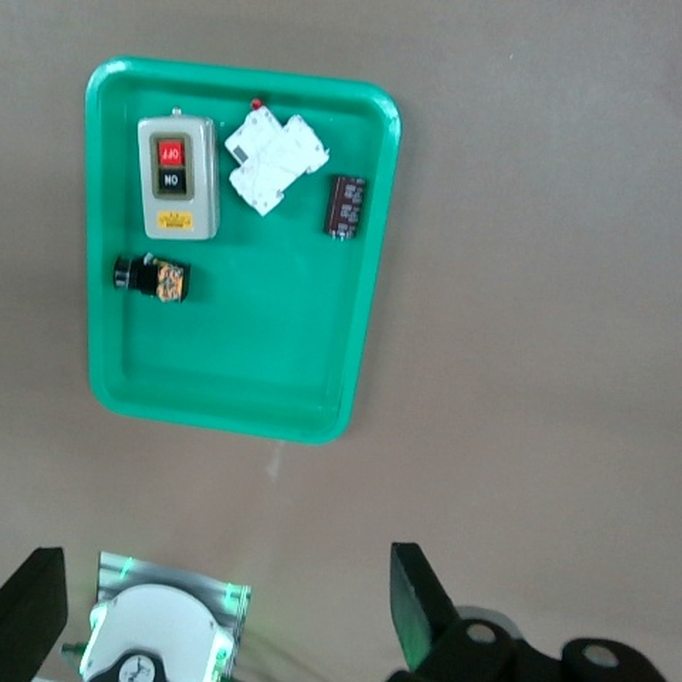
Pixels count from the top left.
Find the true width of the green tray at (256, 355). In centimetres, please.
It's about 26.1 centimetres across.
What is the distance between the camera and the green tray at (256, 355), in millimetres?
I'd estimate 552 millimetres.
